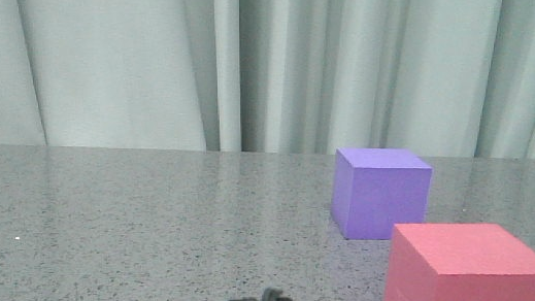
**Toward the purple cube at (381,185) in the image: is the pink-red cube at (473,296) moved up or down?**
up

**if the fingers only open to 10 centimeters, is the purple cube at (381,185) too wide for them? Return a boolean.**
false

**In which direction, left or right, would the purple cube at (381,185) need to slide to be horizontally centred in this wrist-camera image?**
left

